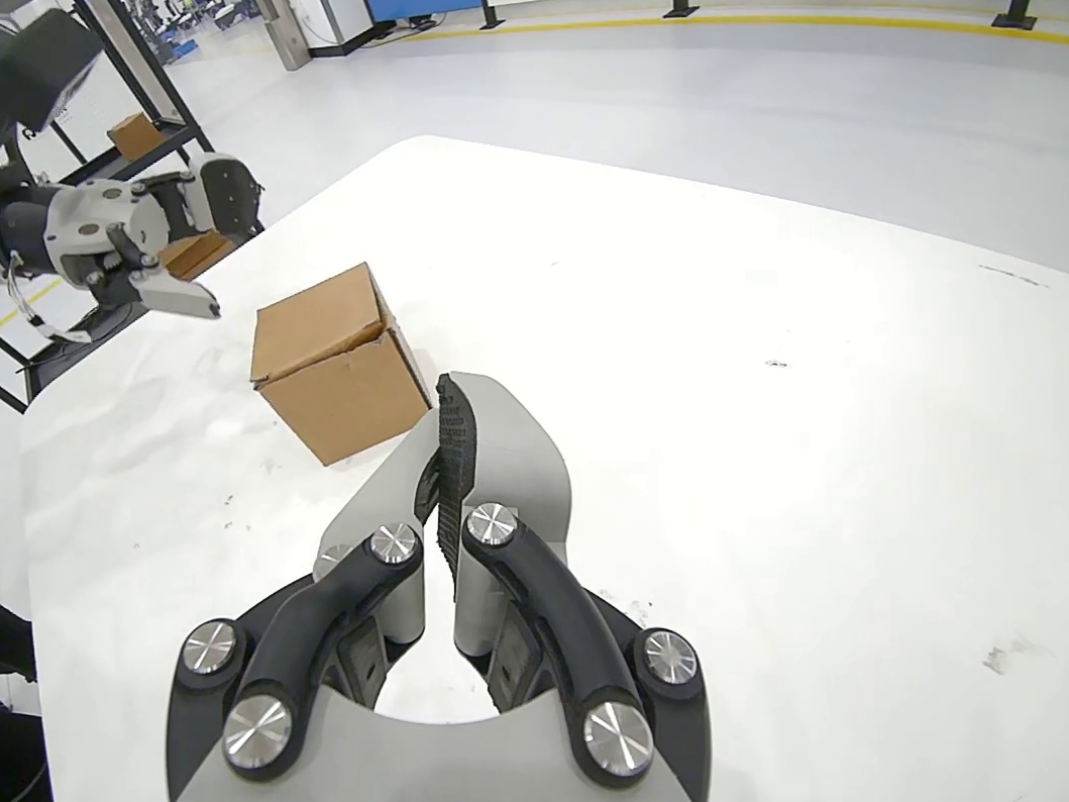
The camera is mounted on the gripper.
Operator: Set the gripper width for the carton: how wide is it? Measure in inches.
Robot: About 3.3 inches.
